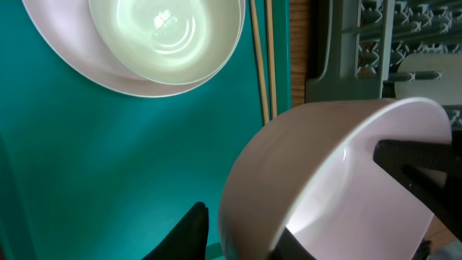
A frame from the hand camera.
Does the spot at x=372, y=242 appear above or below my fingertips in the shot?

Below

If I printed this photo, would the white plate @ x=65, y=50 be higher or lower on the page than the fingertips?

Higher

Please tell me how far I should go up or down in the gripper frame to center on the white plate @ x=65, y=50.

Up by 4.7cm

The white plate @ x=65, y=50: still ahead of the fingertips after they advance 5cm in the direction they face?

Yes

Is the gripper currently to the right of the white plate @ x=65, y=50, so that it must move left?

Yes

